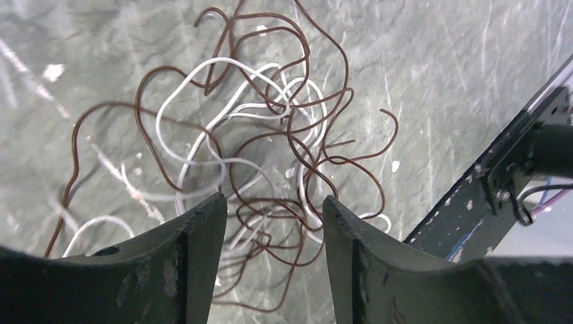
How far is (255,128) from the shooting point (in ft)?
0.621

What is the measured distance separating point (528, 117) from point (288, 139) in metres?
0.336

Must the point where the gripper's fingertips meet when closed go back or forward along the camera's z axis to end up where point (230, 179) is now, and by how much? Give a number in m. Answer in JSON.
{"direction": "forward", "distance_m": 0.037}

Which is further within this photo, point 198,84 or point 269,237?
point 269,237

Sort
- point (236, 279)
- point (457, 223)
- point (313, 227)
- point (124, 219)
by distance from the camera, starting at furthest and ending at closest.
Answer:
point (457, 223), point (313, 227), point (236, 279), point (124, 219)

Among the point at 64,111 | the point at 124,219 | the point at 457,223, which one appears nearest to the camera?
the point at 64,111

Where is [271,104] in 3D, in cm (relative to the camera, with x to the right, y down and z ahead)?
(-1.0, -3.9, 19.2)

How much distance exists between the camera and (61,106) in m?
0.140

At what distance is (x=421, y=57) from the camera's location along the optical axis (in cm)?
25.3

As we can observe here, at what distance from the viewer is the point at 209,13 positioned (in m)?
0.165

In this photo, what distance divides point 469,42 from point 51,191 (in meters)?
0.352

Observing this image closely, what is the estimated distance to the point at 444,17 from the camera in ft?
0.850

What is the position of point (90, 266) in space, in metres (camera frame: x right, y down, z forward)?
(-0.031, 0.016, 0.046)

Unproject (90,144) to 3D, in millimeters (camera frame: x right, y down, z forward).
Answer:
(-100, -10, 148)

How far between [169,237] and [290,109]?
0.438 ft

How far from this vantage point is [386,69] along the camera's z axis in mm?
235

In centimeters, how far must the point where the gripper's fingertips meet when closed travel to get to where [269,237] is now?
6.8

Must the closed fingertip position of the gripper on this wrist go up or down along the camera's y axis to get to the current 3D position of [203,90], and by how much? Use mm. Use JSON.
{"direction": "up", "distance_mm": 61}

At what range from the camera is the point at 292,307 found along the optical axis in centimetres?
22.7

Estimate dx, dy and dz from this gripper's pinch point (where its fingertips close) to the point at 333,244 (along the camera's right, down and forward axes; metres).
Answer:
(0.025, 0.014, -0.035)

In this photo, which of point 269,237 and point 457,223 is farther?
point 457,223

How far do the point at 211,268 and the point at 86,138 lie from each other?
9.4 centimetres

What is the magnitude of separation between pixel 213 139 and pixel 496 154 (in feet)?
1.078

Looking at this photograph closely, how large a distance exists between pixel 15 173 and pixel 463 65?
0.349 metres

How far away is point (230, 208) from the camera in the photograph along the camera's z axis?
190 mm

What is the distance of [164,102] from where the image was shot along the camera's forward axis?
16.1 cm

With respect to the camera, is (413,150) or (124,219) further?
(413,150)
